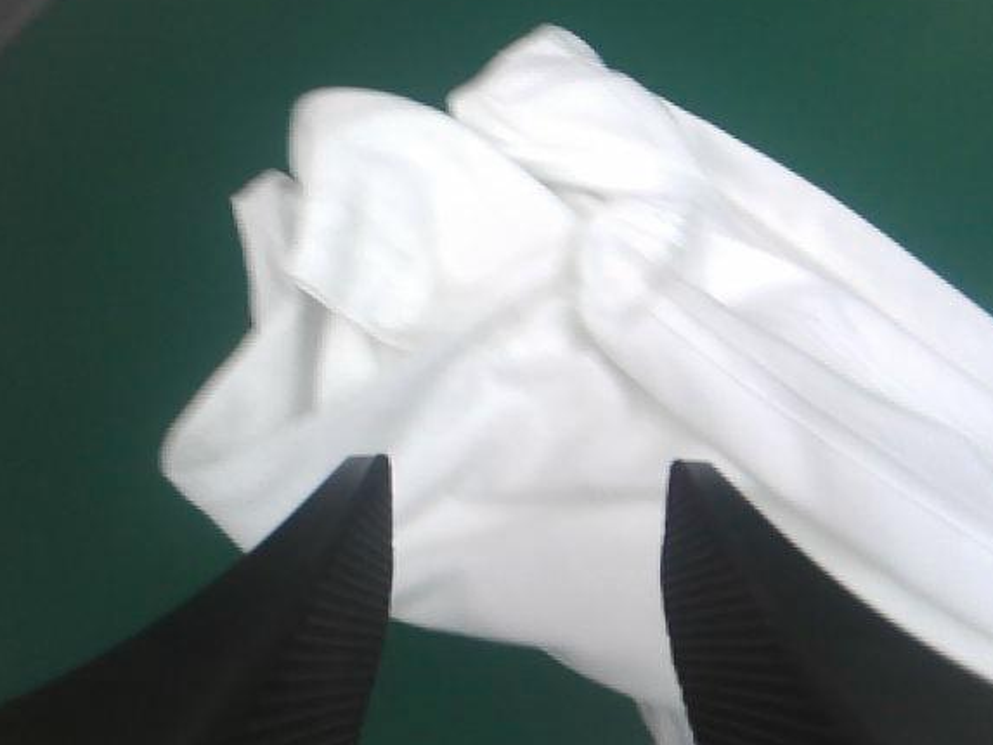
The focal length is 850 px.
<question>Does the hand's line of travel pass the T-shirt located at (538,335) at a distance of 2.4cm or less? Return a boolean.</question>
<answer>false</answer>
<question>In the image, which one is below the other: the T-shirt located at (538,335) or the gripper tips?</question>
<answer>the gripper tips</answer>
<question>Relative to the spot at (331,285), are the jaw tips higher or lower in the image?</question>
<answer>lower</answer>
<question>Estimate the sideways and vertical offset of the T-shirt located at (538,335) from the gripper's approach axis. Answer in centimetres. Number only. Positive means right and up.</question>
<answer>0.5, -4.0</answer>
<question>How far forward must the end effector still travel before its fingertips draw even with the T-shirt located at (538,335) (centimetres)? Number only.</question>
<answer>15.8</answer>
